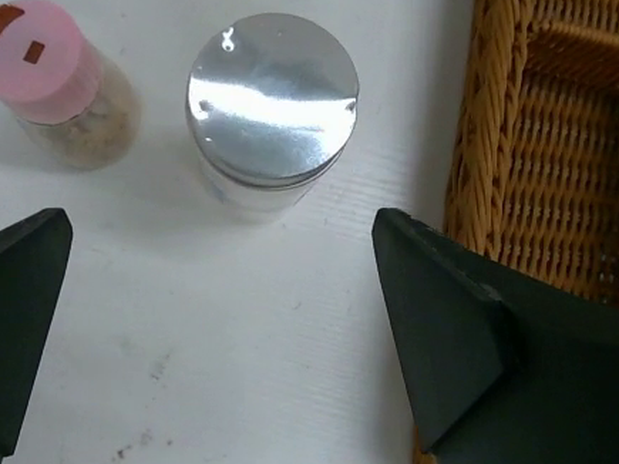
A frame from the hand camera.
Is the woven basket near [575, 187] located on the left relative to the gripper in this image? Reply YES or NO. NO.
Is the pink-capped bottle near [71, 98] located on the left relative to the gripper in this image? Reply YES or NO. YES.
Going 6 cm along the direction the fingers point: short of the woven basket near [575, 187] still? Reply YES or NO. YES.
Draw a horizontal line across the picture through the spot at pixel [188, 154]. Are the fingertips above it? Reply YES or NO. NO.
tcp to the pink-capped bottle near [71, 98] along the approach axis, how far Around 9 cm.
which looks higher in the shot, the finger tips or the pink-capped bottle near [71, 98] The pink-capped bottle near [71, 98].
